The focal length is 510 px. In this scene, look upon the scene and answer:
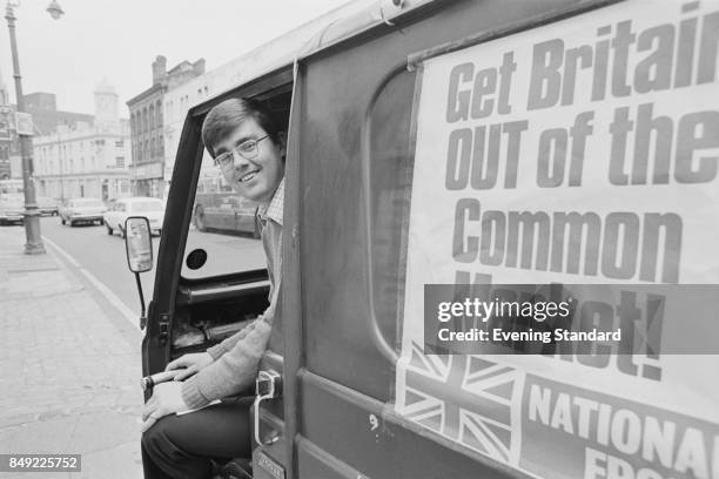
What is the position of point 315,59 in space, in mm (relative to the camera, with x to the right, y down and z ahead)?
(-120, -490, 1392)

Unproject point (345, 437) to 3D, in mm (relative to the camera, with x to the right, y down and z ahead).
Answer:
(-34, 502, 1300)

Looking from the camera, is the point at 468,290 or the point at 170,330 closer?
the point at 468,290

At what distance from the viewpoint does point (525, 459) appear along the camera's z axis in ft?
3.07

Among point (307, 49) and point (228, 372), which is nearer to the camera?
point (307, 49)

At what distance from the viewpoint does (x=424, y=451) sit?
1100mm

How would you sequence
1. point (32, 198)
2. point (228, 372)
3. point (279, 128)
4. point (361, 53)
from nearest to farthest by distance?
point (361, 53), point (228, 372), point (279, 128), point (32, 198)

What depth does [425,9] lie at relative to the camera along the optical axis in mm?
1066

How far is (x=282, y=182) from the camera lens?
74.0 inches

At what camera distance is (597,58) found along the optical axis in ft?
2.74

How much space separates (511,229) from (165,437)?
1.60 metres

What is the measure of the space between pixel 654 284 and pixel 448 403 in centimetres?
47

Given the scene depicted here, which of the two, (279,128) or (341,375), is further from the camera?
(279,128)

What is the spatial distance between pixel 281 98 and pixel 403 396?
1.41 meters

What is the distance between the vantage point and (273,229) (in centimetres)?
173

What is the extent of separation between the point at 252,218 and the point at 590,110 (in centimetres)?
209

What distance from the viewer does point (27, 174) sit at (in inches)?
534

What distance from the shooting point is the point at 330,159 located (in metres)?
1.33

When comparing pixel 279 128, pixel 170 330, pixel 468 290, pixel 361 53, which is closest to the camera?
pixel 468 290

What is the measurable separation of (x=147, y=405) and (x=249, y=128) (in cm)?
117

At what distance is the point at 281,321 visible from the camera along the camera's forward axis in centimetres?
157

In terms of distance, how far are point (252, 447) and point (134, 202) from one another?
21284 millimetres

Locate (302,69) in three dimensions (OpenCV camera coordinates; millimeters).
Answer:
(-160, -476, 1437)
